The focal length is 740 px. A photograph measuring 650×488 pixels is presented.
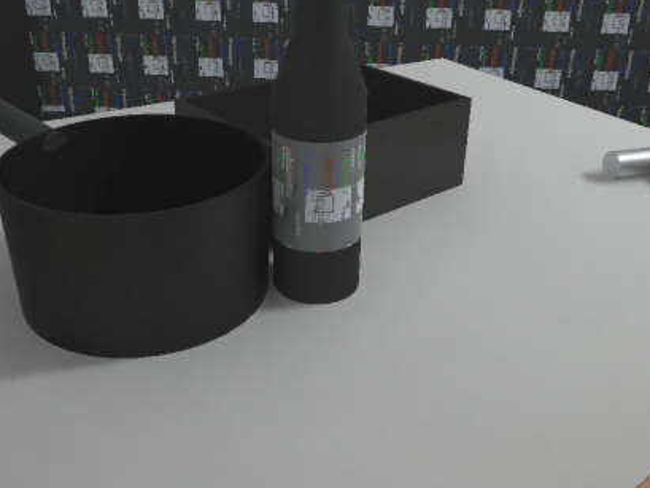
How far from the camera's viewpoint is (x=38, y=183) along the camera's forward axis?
504 millimetres

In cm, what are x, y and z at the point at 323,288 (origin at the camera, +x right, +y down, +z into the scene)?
(-0.1, 2.9, 48.8)

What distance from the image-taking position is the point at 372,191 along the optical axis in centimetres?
59.5

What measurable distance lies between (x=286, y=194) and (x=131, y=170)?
15.4 centimetres

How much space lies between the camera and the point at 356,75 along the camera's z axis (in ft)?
1.433

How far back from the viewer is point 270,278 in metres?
0.521

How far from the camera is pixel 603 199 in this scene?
0.648 metres

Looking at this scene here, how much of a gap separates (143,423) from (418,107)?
0.404 meters

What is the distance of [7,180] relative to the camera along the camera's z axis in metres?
0.465

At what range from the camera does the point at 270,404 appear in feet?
1.334

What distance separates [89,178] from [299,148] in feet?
0.609

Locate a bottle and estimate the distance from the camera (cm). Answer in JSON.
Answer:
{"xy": [318, 134], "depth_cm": 43.5}

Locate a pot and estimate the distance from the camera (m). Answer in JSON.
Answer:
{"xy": [129, 258], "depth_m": 0.406}

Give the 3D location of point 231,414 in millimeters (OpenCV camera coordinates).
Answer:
(-50, 91, 399)

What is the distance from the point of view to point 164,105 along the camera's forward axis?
85.4cm
